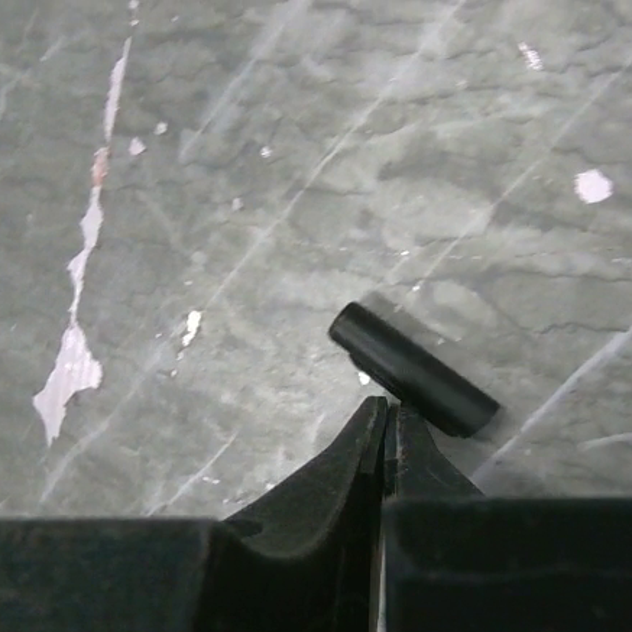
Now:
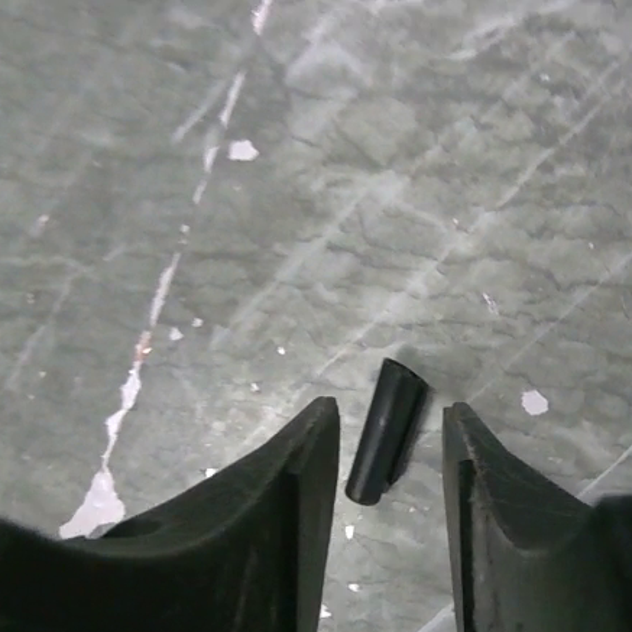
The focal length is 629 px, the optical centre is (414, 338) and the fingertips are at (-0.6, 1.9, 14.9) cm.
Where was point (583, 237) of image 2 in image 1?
out of view
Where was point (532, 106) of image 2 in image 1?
out of view
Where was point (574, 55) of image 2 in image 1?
out of view
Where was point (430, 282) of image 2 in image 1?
[448, 36]
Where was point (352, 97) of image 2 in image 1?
out of view
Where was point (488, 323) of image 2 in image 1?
[528, 84]
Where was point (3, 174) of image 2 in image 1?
out of view
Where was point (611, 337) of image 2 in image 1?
out of view
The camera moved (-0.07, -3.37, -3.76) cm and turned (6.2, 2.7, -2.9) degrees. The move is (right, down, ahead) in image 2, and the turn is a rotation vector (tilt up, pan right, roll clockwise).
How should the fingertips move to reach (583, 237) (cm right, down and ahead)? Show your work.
In image 1: out of view, so can't triangulate
Estimated depth: about 16.8 cm
Right of the camera = (x - centre x) * depth / focal length = (583 - 414) * 16.8 / 629 = 4.5 cm
Down from the camera = (y - centre y) * depth / focal length = (237 - 338) * 16.8 / 629 = -2.7 cm
From the fingertips = (right, down, depth) - fingertips = (4.5, -2.7, 16.8) - (-0.6, 1.9, 14.9) = (5.1, -4.6, 1.9) cm
Would the fingertips close on that exact spot? no
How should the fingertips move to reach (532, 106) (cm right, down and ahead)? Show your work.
In image 1: out of view, so can't triangulate
Estimated depth: about 16.7 cm
Right of the camera = (x - centre x) * depth / focal length = (532 - 414) * 16.7 / 629 = 3.1 cm
Down from the camera = (y - centre y) * depth / focal length = (106 - 338) * 16.7 / 629 = -6.2 cm
From the fingertips = (right, down, depth) - fingertips = (3.1, -6.2, 16.7) - (-0.6, 1.9, 14.9) = (3.7, -8.1, 1.8) cm
Would the fingertips close on that exact spot? no
